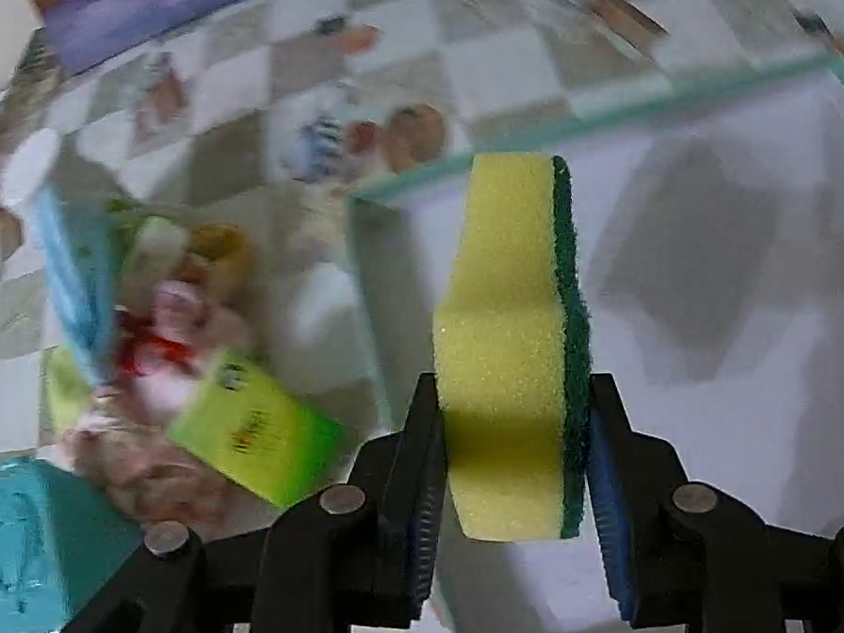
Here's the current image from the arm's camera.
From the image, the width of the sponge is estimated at 0.028 m.
